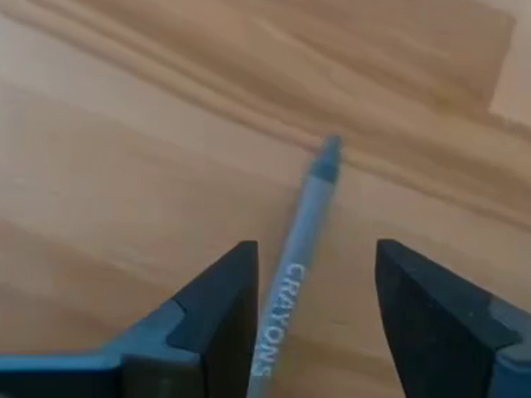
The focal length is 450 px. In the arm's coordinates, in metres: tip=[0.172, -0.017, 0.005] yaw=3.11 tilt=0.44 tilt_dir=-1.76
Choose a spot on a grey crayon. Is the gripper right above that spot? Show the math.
Grey crayon: pixel (294, 266)
Spot straight below the gripper: (311, 250)
Gap right in the image ≈ -0.005 m
Gap up in the image ≈ -0.004 m
Image right, in the arm's axes = (cos(yaw), sin(yaw)) = (cos(3.11), sin(3.11)) = (-1.000, 0.032)
Image up, in the arm's axes = (-sin(yaw), cos(yaw)) = (-0.032, -1.000)
Move = gap right × image right + gap up × image up = -0.005 × (-1.000, 0.032) + (-0.004) × (-0.032, -1.000) = (0.005, 0.004) m
Goal = tip + move = (0.172, -0.017) + (0.005, 0.004) = (0.177, -0.013) m
Distance to move = √(0.005² + 0.004²) = 0.006 m
Lined up (within 0.02 m)? 0.006 < 0.02, so yes
